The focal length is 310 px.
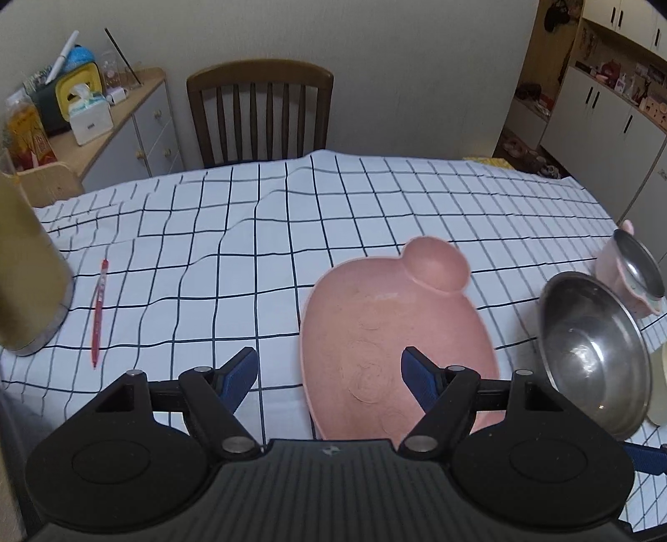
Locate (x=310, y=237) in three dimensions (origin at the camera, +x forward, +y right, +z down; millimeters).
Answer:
(330, -20, -43)

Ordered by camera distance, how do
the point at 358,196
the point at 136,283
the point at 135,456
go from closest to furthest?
1. the point at 135,456
2. the point at 136,283
3. the point at 358,196

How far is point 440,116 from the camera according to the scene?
1.005m

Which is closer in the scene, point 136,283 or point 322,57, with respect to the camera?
point 136,283

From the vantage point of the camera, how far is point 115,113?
0.519 meters

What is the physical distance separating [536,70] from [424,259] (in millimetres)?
3019

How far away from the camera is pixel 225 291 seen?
0.281m

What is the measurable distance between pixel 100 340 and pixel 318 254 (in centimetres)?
23.8

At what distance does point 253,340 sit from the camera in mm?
255

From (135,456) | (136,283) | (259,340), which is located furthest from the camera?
(136,283)

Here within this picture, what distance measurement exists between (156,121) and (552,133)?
2.590 m

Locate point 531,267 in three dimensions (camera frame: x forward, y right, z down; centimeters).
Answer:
(33.0, 25.2, -1.4)

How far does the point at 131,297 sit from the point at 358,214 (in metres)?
0.266

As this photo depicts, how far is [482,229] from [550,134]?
2.392 metres

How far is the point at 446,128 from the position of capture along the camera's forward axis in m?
1.050

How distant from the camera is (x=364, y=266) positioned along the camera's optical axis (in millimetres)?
275

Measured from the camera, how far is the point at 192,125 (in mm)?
878

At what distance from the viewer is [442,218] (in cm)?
36.8

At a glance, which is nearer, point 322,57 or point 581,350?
point 581,350

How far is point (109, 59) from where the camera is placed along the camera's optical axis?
0.548 m

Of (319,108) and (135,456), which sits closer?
(135,456)

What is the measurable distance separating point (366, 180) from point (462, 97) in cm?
88.3

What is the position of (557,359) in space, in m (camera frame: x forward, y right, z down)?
(0.253, 0.236, 0.084)
